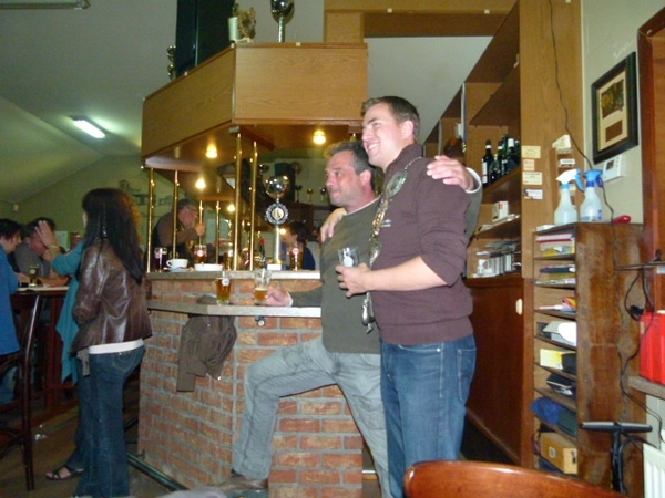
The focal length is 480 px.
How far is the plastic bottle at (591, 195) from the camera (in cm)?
195.0
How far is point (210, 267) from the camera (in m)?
2.578
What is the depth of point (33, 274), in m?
3.312
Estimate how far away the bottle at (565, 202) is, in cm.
243.0
